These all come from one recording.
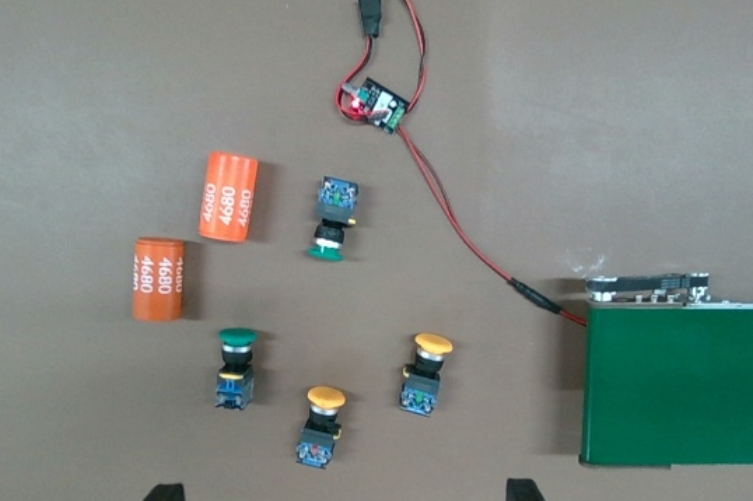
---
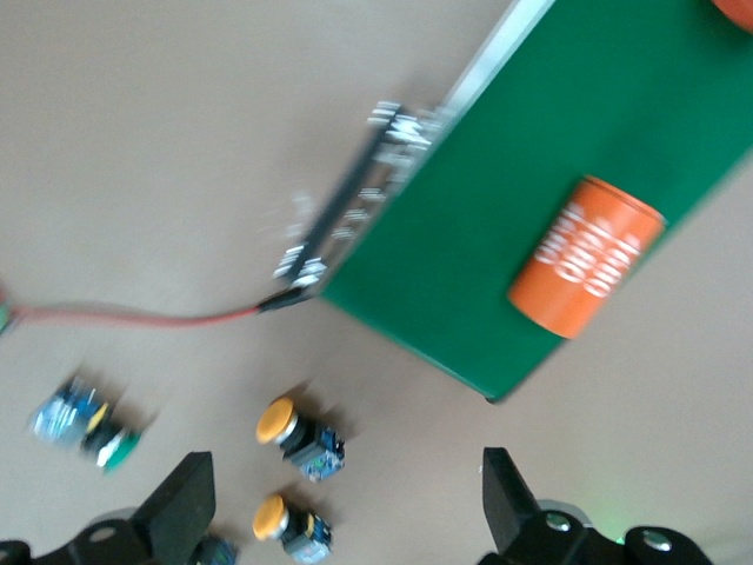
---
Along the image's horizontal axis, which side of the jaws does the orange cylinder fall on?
right
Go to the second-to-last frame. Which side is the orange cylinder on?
left
